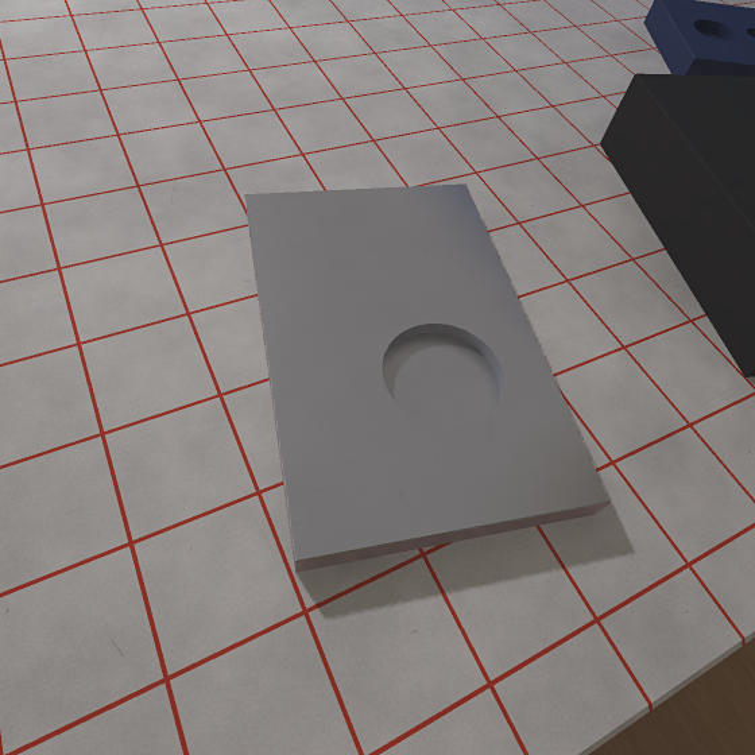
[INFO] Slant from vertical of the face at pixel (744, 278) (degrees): 0 deg
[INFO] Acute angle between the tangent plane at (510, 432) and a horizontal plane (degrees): 0 deg
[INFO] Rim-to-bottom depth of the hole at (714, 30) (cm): 0.9 centimetres
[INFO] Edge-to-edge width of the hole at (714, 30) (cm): 3.4 centimetres
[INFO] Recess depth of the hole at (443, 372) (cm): 0.7 centimetres
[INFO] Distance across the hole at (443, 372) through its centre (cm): 5.3 centimetres
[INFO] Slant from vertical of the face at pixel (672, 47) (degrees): 0 deg
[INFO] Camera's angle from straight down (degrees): 34 deg
